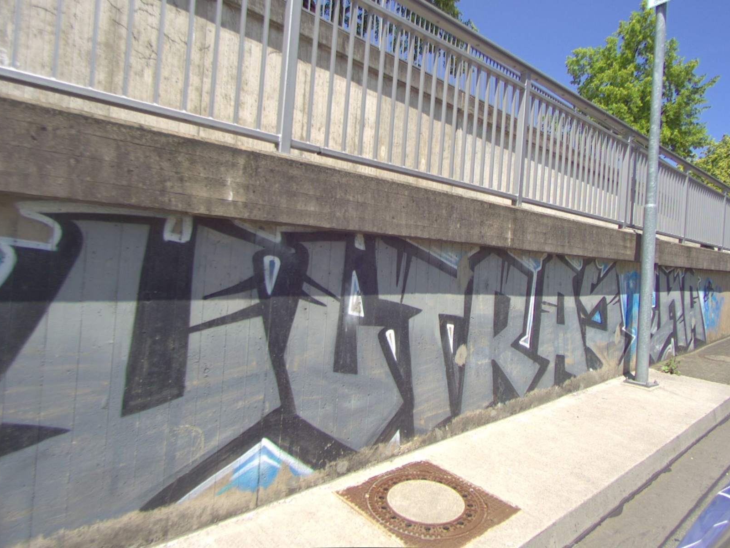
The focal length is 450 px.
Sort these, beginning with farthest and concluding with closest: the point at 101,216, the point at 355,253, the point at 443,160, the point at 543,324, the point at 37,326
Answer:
the point at 543,324 → the point at 443,160 → the point at 355,253 → the point at 101,216 → the point at 37,326

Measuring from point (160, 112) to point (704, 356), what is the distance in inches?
314

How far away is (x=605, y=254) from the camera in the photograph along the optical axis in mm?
4973

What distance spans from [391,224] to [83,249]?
1.68m

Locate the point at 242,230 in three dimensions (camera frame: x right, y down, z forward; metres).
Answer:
(-0.64, -0.22, 2.38)

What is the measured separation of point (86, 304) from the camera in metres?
1.95

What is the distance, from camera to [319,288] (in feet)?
8.90

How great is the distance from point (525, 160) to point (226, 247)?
3001 mm

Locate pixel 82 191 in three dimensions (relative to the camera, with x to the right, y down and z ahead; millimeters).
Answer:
(-1130, -319, 1821)

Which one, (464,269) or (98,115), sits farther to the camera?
(464,269)

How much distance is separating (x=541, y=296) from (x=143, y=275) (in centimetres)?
353

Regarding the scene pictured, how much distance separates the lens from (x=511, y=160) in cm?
405

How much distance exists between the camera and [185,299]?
2.18 m

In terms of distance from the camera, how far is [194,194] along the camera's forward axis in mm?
2107

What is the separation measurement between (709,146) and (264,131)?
122ft

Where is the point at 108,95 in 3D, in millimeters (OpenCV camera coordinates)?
(-1139, -765, 2017)

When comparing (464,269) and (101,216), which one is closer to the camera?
(101,216)

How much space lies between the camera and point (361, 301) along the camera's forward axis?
289 cm

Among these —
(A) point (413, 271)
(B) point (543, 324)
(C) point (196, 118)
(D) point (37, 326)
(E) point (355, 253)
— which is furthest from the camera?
(B) point (543, 324)

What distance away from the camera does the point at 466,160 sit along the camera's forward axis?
358cm

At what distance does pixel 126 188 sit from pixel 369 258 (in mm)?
1469

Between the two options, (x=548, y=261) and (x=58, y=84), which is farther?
(x=548, y=261)

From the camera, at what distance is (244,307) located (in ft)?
7.88
